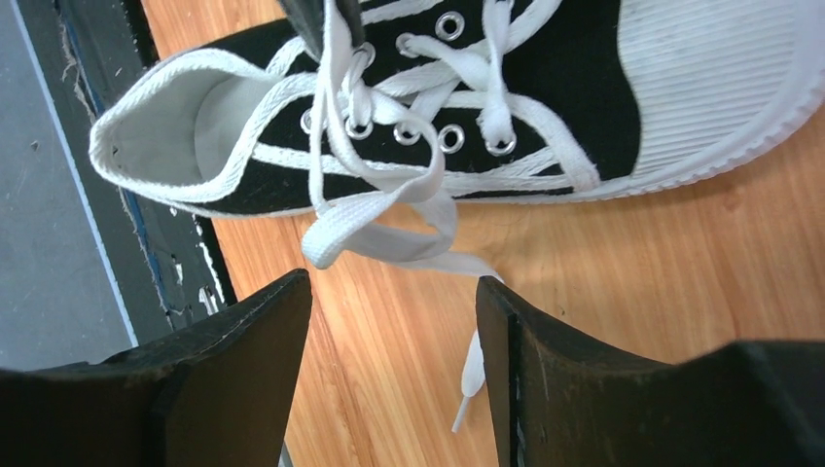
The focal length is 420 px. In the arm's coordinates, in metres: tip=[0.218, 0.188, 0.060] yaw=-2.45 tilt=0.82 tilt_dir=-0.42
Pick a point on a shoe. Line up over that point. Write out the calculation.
Shoe: pixel (520, 101)
Going straight down, the gripper lands at: (431, 260)
Gap right in the picture ≈ 0.043 m
Gap up in the picture ≈ 0.059 m
Picture right, in the arm's axes = (cos(yaw), sin(yaw)) = (cos(-2.45), sin(-2.45)) = (-0.770, -0.638)
Picture up, in the arm's axes = (-sin(yaw), cos(yaw)) = (0.638, -0.770)
Move = gap right × picture right + gap up × picture up = 0.043 × (-0.770, -0.638) + 0.059 × (0.638, -0.770) = (0.005, -0.073) m
Goal = tip + move = (0.218, 0.188) + (0.005, -0.073) = (0.223, 0.115) m
Distance to move = √(0.005² + (-0.073)²) = 0.073 m
Lined up before the move (within 0.02 m)? 0.073 ≥ 0.02, so no
